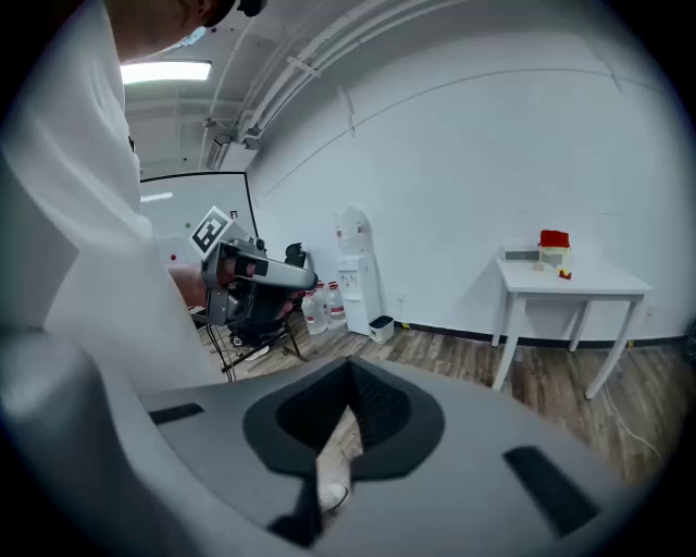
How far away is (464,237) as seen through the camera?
1029mm

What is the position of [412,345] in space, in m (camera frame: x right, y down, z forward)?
(0.557, 0.593, 1.305)

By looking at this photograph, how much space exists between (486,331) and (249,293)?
1.64 metres

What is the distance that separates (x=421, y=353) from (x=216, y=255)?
1421 millimetres

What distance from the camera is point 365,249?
1566 millimetres

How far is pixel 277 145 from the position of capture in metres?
1.77

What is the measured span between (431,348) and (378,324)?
0.50 metres

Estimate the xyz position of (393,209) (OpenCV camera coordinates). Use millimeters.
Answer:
(373, -560, 1281)

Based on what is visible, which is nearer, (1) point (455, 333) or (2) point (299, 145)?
(1) point (455, 333)

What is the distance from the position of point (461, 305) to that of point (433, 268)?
1.293 ft

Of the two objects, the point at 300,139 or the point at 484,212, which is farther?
the point at 300,139

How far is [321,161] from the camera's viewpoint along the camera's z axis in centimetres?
149.8

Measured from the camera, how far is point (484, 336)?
3.616 feet

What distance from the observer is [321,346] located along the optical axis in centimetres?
156.2

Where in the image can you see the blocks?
(556, 250)

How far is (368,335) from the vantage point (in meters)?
1.57

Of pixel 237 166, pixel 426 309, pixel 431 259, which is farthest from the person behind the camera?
pixel 237 166

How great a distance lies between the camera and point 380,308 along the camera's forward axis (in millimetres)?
1693
